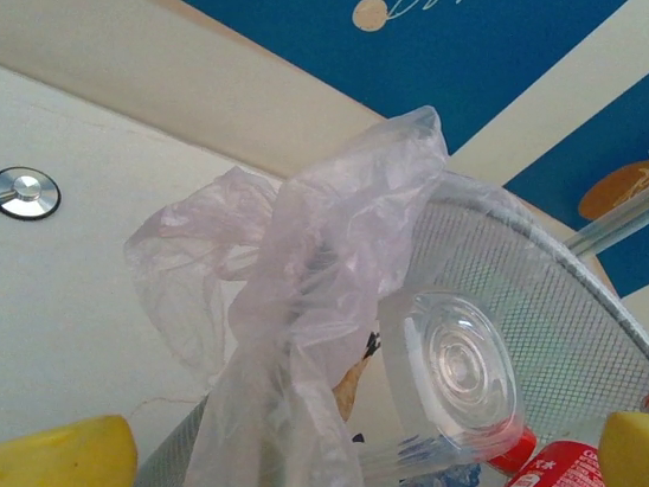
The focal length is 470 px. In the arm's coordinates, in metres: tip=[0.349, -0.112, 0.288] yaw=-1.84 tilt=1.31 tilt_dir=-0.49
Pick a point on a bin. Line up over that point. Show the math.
Bin: at (558, 289)
Going straight down, the gripper lands: below the image
Offset right in the image ≈ 0.135 m
Offset up in the image ≈ 0.119 m
Image right, in the arm's axes = (cos(yaw), sin(yaw)) = (cos(-1.84), sin(-1.84)) = (-0.266, -0.964)
Image up, in the arm's axes = (-sin(yaw), cos(yaw)) = (0.964, -0.266)
Move = offset right * image right + offset up * image up = 0.135 * (-0.266, -0.964) + 0.119 * (0.964, -0.266) = (0.079, -0.162) m
Target = tip + move = (0.349, -0.112) + (0.079, -0.162) = (0.428, -0.274) m
Length of the move = sqrt(0.079^2 + (-0.162)^2) = 0.180 m
Lined up to begin with (within 0.02 m)? 0.180 >= 0.02, so no
